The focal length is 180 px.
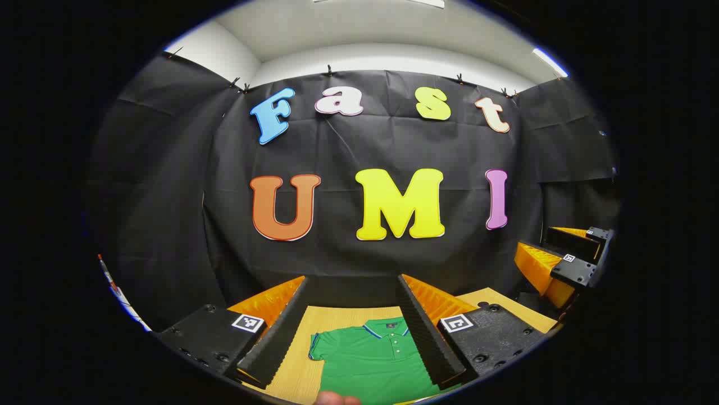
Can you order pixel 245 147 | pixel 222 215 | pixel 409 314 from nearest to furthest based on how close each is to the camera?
pixel 409 314 < pixel 222 215 < pixel 245 147

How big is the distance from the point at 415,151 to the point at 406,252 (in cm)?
45.2

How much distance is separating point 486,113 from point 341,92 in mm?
806

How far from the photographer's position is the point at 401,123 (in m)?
0.69

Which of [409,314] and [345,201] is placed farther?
[345,201]

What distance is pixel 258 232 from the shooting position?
25.04 inches

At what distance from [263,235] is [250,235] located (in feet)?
0.21

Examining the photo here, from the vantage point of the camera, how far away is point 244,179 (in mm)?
662

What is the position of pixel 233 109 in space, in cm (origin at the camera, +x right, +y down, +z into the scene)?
(-67.3, -57.9, 65.8)

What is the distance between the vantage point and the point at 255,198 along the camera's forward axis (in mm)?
651

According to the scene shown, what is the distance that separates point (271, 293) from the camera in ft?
0.34

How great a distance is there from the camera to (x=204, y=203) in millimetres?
568

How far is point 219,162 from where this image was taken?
0.59 metres

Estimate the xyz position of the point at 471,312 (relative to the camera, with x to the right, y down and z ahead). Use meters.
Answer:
(0.061, 0.065, 0.064)

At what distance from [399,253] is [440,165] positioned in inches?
16.64

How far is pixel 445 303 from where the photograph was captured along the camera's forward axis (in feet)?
0.30

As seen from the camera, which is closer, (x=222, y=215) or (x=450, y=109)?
(x=222, y=215)

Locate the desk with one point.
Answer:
(292, 371)
